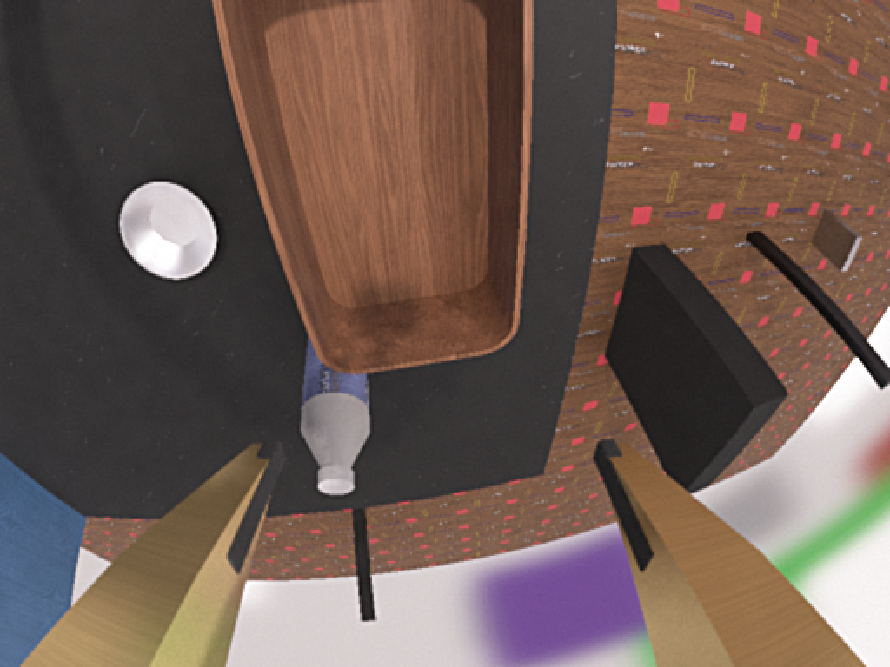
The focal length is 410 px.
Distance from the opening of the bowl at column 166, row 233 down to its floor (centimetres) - 2 cm
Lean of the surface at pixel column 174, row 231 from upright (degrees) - 90°
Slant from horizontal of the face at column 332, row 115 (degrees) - 0°
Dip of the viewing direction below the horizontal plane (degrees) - 45°
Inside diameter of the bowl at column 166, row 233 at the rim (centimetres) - 9 cm
